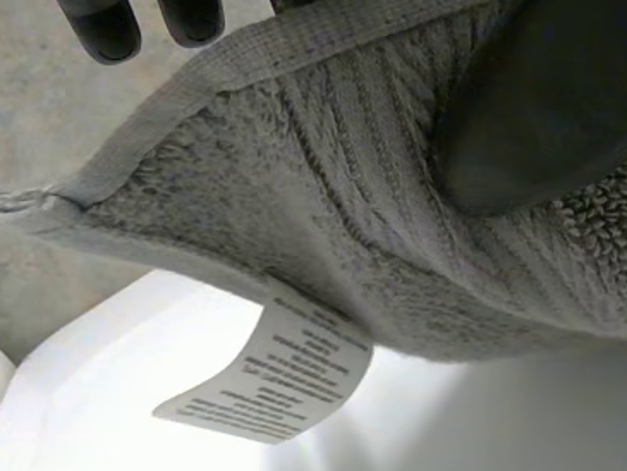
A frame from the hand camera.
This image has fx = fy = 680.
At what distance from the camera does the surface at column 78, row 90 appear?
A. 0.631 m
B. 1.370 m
A
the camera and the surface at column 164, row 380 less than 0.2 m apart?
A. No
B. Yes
A
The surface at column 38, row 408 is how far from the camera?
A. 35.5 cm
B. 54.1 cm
B
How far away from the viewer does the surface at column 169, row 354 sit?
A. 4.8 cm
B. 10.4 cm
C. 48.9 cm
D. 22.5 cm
C
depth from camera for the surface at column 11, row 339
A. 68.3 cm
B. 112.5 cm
A
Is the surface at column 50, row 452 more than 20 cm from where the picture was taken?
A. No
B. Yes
B
